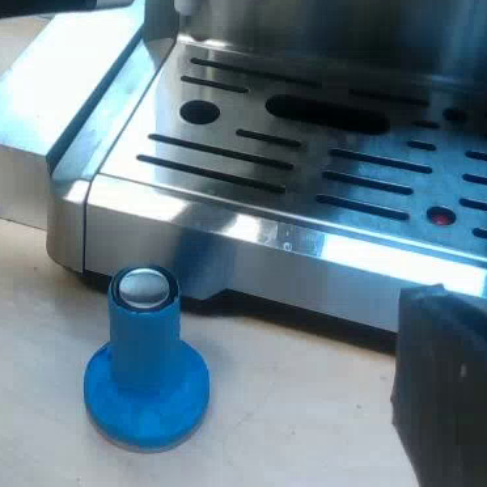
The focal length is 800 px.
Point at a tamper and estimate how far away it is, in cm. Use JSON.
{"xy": [145, 367], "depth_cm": 29.4}
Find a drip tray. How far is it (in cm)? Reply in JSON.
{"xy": [314, 162], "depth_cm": 34.6}
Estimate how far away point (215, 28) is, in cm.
41.2
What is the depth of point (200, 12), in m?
0.410
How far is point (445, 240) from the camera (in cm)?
31.0
